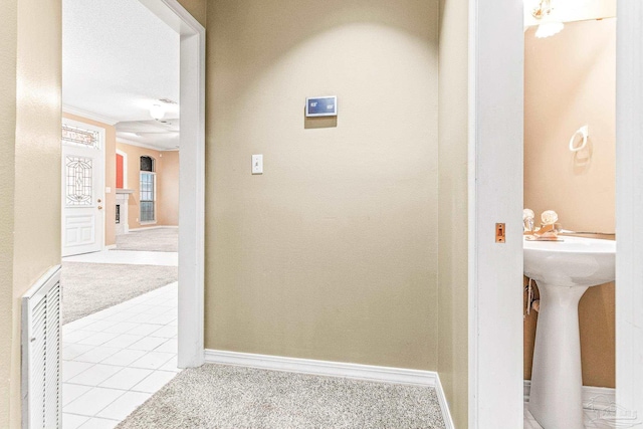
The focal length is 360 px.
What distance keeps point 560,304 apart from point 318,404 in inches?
44.9

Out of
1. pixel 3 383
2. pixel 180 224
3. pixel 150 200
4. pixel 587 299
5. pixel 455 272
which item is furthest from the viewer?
pixel 150 200

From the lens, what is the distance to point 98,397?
179 cm

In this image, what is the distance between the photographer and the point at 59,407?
1.19 m

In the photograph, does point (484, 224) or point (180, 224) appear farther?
point (180, 224)

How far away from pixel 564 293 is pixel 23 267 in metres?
1.87

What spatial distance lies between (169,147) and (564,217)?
11.0 m

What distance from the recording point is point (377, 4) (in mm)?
1918

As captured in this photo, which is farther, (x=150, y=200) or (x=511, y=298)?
(x=150, y=200)

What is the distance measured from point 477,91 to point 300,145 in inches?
42.8

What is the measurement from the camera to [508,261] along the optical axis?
109 cm

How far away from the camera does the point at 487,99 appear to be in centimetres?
110

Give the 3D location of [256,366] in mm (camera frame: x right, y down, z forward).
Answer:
(-372, 871, 2080)

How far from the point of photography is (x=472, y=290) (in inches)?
44.6

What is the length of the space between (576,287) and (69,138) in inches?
284

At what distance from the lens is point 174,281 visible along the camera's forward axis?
4414 mm

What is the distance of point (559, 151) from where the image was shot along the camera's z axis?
175 cm

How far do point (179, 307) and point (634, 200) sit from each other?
212 centimetres

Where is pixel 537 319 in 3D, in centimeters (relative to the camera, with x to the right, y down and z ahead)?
(105, 51, 176)

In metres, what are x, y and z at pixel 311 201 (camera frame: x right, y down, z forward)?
(-0.05, -0.07, 2.01)

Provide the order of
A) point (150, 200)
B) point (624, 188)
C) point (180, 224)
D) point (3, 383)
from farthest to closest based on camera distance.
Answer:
point (150, 200) > point (180, 224) > point (3, 383) > point (624, 188)

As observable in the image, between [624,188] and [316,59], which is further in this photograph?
[316,59]

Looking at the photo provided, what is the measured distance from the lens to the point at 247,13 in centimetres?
207
